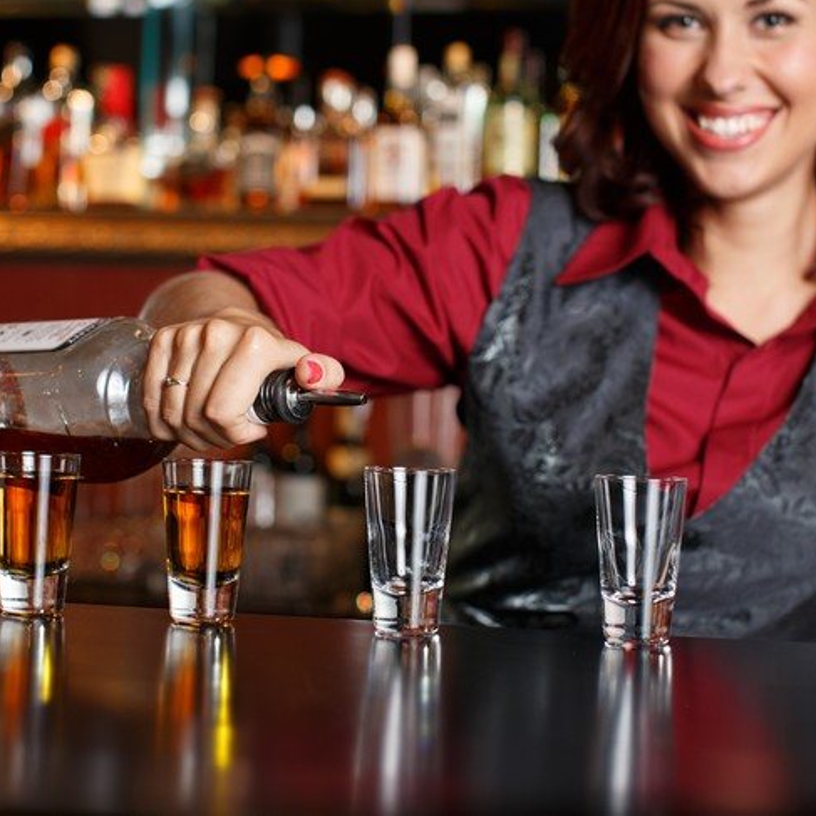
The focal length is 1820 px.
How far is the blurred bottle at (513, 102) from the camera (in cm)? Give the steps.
Edges: (518, 28), (508, 174)
True size ≈ 24.4 cm
Size in the image = √((518 − 508)² + (174 − 28)²) = 146 px
Depth = focal length × true size ÷ size in the image = 1820 × 24.4 ÷ 146 = 304.2 cm
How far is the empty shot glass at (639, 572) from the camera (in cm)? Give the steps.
Edges: (640, 477), (634, 646)
True size ≈ 9.8 cm
Size in the image = √((640 − 634)² + (646 − 477)²) = 169 px
Depth = focal length × true size ÷ size in the image = 1820 × 9.8 ÷ 169 = 105.5 cm
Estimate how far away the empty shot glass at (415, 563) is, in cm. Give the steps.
Edges: (409, 467), (409, 638)
True size ≈ 9.9 cm
Size in the image = 638 − 467 = 171 px
Depth = focal length × true size ÷ size in the image = 1820 × 9.9 ÷ 171 = 105.4 cm
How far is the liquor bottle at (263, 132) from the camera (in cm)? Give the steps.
Edges: (263, 57), (258, 210)
True size ≈ 25.9 cm
Size in the image = √((263 − 258)² + (210 − 57)²) = 153 px
Depth = focal length × true size ÷ size in the image = 1820 × 25.9 ÷ 153 = 308.1 cm
